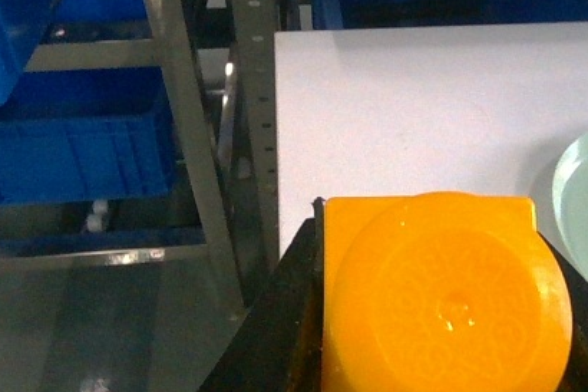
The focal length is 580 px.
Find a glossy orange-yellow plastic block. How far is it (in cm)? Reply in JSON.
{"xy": [442, 322], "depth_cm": 6.5}
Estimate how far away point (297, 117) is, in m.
0.455
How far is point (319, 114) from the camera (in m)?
0.461
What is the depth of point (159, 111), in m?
0.904
